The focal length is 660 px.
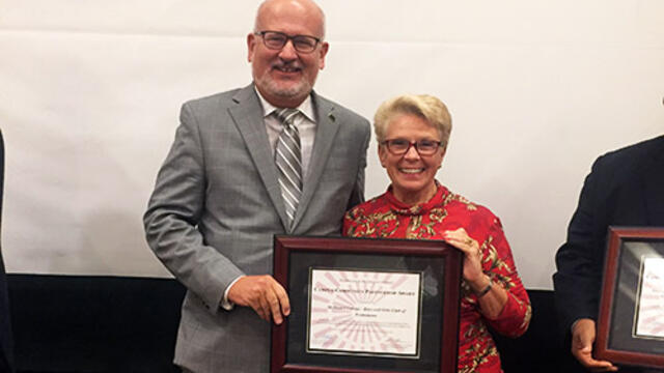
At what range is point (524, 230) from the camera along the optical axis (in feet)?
7.71

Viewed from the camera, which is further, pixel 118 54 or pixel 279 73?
pixel 118 54

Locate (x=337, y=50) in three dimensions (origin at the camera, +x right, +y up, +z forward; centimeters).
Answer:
(2, 48, 231)

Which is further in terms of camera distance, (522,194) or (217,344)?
(522,194)

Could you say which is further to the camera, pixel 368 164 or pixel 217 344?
pixel 368 164

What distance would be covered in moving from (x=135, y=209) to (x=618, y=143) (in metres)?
1.74

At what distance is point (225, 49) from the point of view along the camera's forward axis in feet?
7.67

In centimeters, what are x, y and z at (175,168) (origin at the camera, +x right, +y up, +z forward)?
(-40, 5, 167)

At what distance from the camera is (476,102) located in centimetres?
229

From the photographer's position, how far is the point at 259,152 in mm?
1664

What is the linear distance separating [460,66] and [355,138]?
2.18 feet

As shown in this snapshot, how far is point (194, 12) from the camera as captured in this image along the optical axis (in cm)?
233

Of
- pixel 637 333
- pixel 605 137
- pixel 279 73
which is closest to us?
pixel 637 333

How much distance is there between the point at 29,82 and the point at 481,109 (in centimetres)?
163

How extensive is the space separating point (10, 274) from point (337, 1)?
1.58 metres

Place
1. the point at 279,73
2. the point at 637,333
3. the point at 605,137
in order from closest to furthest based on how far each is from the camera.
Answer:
1. the point at 637,333
2. the point at 279,73
3. the point at 605,137

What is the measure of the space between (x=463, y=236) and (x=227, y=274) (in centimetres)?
56

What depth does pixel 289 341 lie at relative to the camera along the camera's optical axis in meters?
1.47

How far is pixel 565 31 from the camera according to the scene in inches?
89.0

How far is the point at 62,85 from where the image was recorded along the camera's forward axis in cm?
239

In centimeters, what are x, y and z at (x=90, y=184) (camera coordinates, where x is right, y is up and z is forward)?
(-89, 1, 243)

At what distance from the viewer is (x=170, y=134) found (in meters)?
2.39

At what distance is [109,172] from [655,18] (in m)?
1.99
